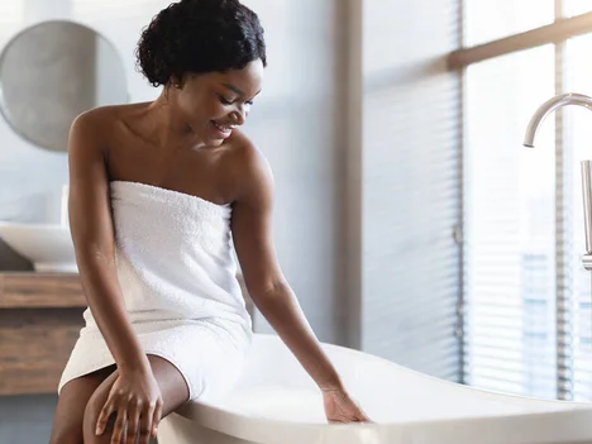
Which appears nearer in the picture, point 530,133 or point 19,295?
point 530,133

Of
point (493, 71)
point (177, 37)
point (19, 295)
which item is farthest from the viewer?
point (493, 71)

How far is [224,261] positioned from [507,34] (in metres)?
1.95

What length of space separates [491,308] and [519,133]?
26.9 inches

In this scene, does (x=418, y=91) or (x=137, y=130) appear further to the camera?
(x=418, y=91)

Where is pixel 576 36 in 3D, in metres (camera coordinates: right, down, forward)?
(0.95, -0.63, 3.29)

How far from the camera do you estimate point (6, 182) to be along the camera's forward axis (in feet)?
11.0

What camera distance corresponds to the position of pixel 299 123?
391 centimetres

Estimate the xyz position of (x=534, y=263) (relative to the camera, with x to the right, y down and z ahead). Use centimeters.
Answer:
(85, 15, 346)

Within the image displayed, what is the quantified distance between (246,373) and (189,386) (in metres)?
0.61

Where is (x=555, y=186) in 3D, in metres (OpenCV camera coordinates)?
(0.90, -0.12, 3.35)

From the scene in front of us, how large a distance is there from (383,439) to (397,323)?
7.88 feet

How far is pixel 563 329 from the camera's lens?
130 inches

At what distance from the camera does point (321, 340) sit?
391 centimetres

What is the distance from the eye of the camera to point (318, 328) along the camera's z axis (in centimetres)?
390

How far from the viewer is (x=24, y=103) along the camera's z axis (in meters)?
3.41

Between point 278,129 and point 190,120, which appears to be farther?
point 278,129

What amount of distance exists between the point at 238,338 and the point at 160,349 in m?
0.28

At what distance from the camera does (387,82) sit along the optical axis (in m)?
3.89

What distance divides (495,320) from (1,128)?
1.92 meters

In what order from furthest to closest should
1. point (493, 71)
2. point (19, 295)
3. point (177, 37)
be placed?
point (493, 71) → point (19, 295) → point (177, 37)

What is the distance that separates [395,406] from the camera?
240 centimetres

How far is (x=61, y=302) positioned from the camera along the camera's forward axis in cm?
300
